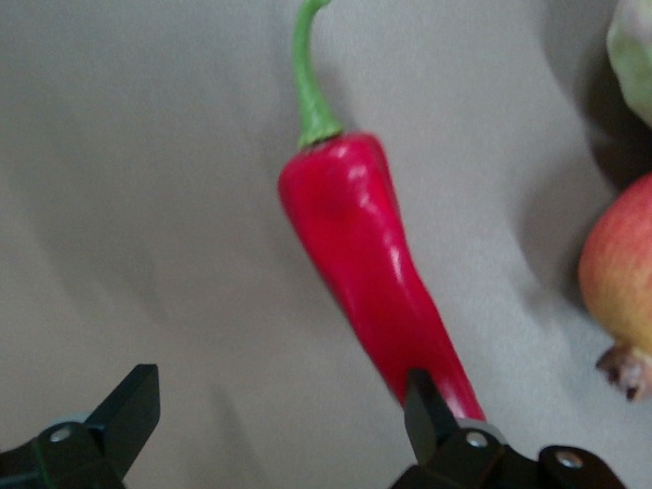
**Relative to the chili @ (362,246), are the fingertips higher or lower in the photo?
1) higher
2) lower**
2)

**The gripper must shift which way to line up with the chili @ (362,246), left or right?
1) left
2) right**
2)

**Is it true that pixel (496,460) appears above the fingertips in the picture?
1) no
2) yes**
1)

